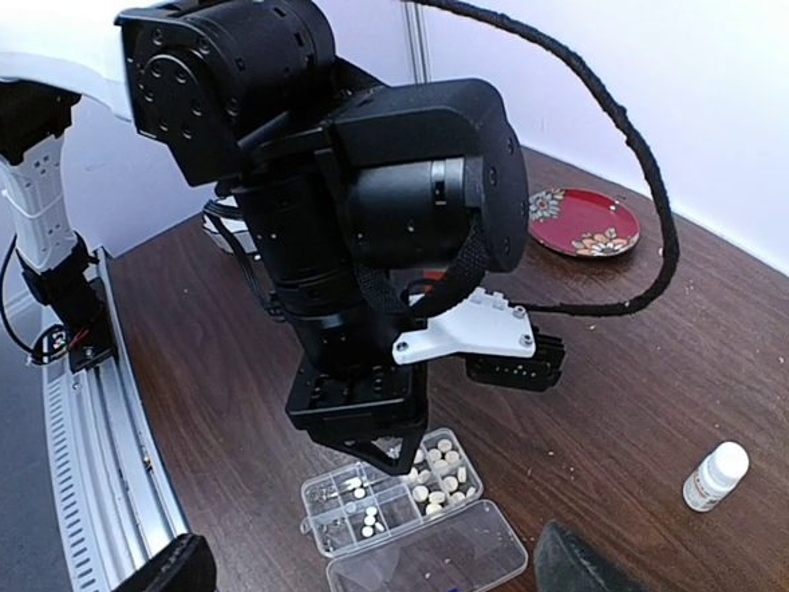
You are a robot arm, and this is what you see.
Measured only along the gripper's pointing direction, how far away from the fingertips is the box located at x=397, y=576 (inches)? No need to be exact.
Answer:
About 5 inches along the axis.
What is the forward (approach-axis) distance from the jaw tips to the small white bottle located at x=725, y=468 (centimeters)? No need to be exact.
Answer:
11 centimeters more.
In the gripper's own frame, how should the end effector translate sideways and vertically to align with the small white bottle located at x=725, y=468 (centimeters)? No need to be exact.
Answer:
Move the gripper 24 centimeters to the right and 10 centimeters down.
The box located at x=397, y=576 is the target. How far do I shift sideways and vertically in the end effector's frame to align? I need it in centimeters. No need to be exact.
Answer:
The in-plane displacement from the gripper axis to the box located at x=397, y=576 amounts to 2 centimeters to the right and 19 centimeters down.
